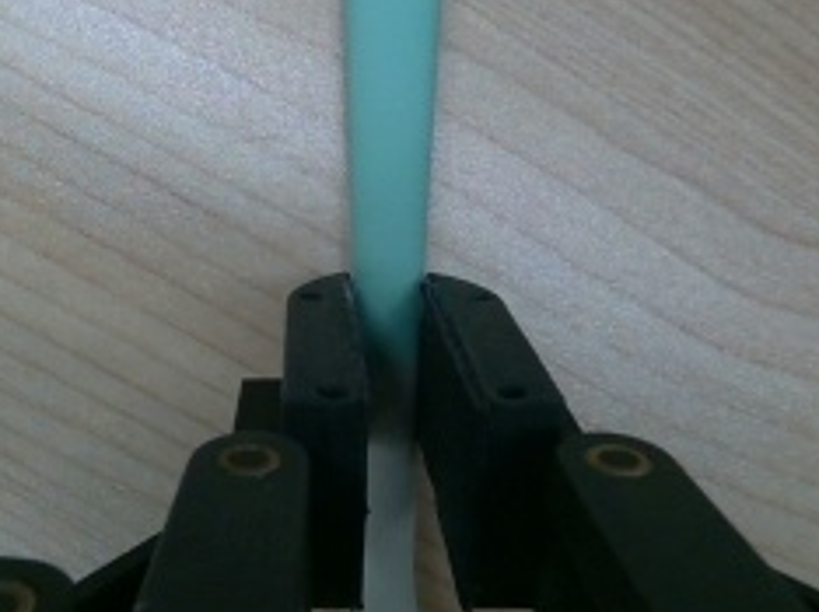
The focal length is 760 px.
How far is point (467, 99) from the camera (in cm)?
11.0
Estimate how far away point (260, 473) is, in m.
0.067
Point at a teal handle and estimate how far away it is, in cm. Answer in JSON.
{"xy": [397, 211], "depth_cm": 9.6}
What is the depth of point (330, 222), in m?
0.106
